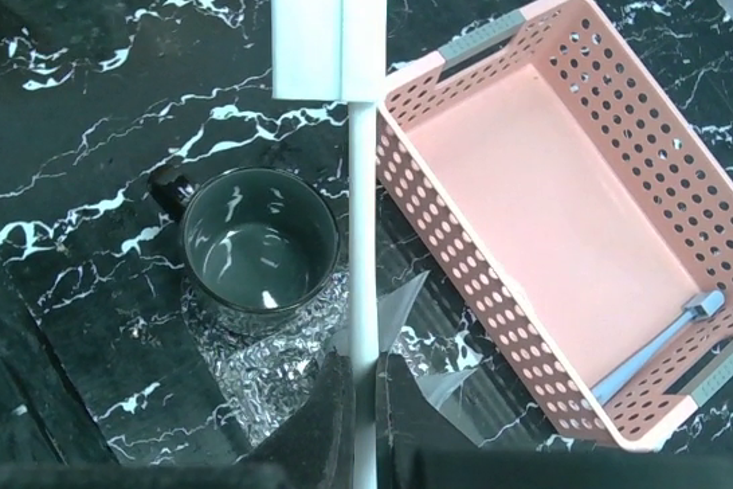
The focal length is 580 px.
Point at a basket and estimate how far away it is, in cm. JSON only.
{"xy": [571, 202], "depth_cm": 49.3}
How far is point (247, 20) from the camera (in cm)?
46.8
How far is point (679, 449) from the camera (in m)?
0.463
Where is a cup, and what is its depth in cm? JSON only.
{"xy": [259, 234], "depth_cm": 42.2}
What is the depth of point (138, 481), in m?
0.033
